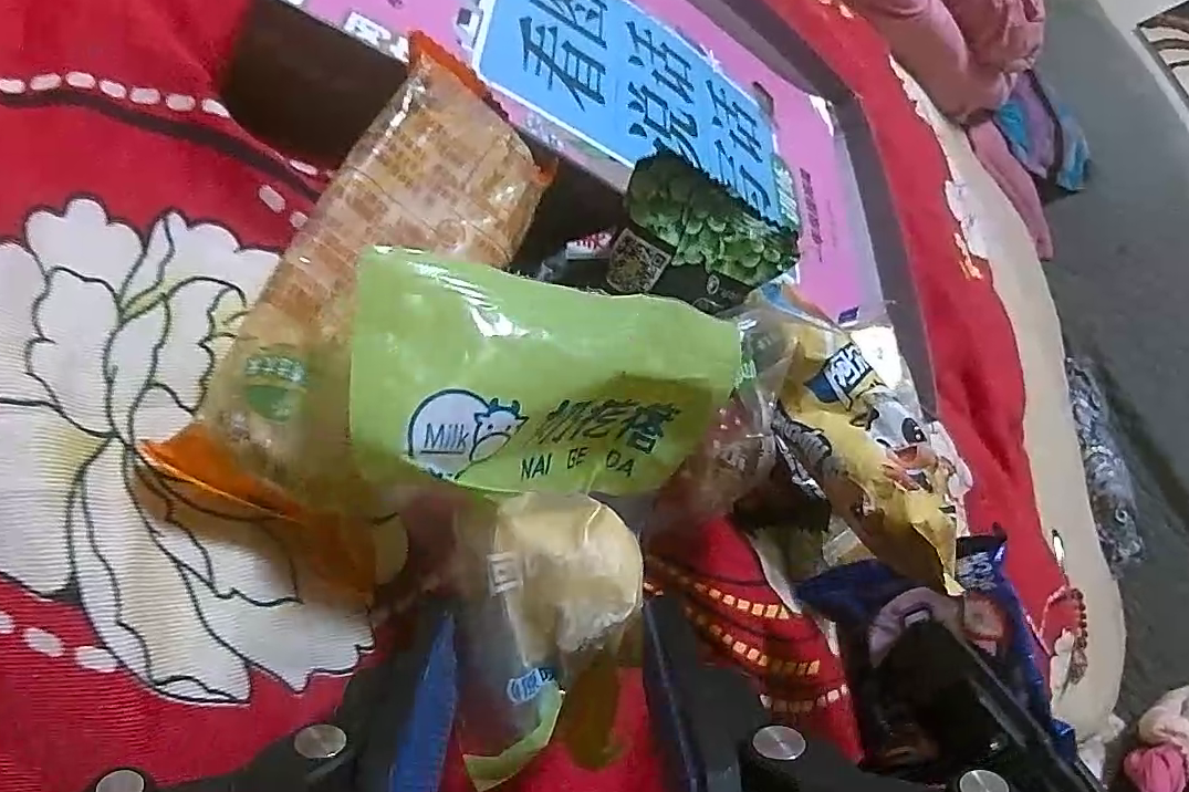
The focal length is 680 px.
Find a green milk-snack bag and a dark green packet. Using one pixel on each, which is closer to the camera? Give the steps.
Green milk-snack bag: at (489, 379), depth: about 9.6 cm
Dark green packet: at (691, 245), depth: about 14.7 cm
Compare the depths: 9.6 < 14.7
Closer to the camera: green milk-snack bag
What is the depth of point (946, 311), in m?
0.40
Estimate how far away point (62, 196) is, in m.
0.10
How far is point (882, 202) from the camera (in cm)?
33.4
